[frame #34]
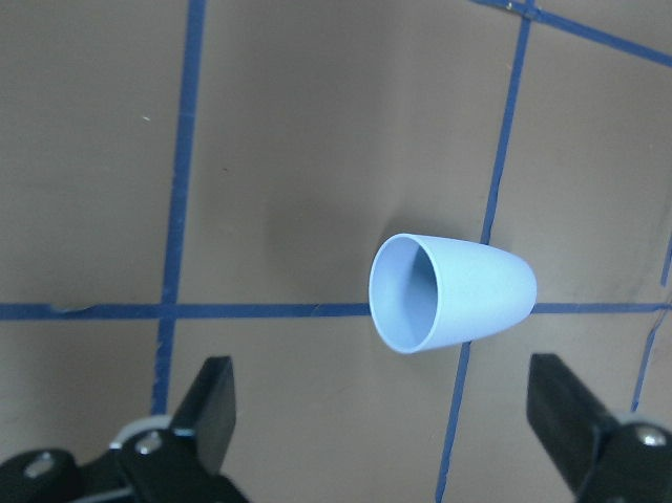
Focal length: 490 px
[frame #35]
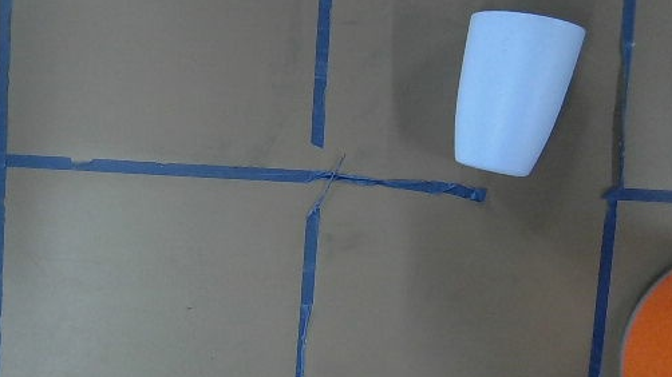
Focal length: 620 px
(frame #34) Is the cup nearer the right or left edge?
Right.

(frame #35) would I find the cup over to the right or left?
Right.

